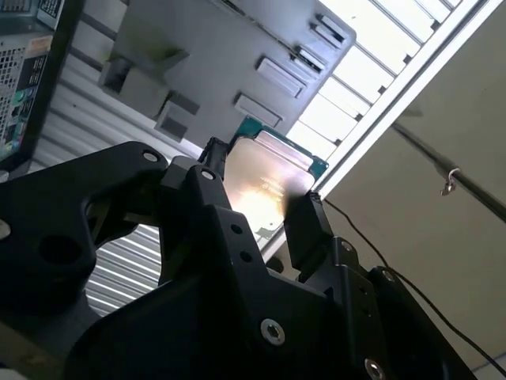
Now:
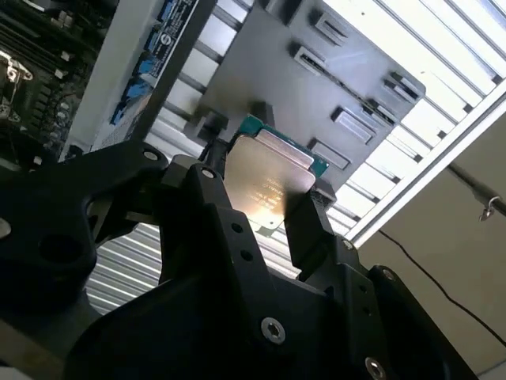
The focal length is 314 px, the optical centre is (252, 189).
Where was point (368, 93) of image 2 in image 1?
[294, 40]
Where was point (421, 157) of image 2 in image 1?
[361, 116]
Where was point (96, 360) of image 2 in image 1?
on the gripper
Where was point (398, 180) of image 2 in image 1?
[340, 142]
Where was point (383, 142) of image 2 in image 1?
[317, 97]
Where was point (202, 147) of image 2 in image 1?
[122, 104]
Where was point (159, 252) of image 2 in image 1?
hidden
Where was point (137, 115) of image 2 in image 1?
[33, 58]
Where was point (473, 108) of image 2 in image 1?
[411, 57]
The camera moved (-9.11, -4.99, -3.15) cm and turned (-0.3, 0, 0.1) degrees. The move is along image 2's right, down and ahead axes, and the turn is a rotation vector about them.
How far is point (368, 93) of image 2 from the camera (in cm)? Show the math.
Same point in image 1: (294, 40)
Lens distortion: small
Corrected for the turn = (294, 40) rotated by (0.3, 0, -0.1) degrees = (294, 38)
Disparity in x = 294 − 368 = -74 px
Pixels from centre = 294 − 252 = 42 px
Depth = (focal length × move right − pixels from centre × move ahead) / disparity = (314 × (-9.11) − 42 × (-3.15)) / (-74) = (-2860.54 − (-132.3)) / (-74) = -2728.24 / (-74) = 36.9 cm
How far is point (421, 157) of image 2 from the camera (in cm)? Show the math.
Same point in image 1: (361, 116)
Lens distortion: small
Corrected for the turn = (361, 116) rotated by (0.3, 0, -0.1) degrees = (361, 114)
Disparity in x = 361 − 421 = -60 px
Pixels from centre = 361 − 252 = 109 px
Depth = (focal length × move right − pixels from centre × move ahead) / disparity = (314 × (-9.11) − 109 × (-3.15)) / (-60) = (-2860.54 − (-343.35)) / (-60) = -2517.19 / (-60) = 42.0 cm
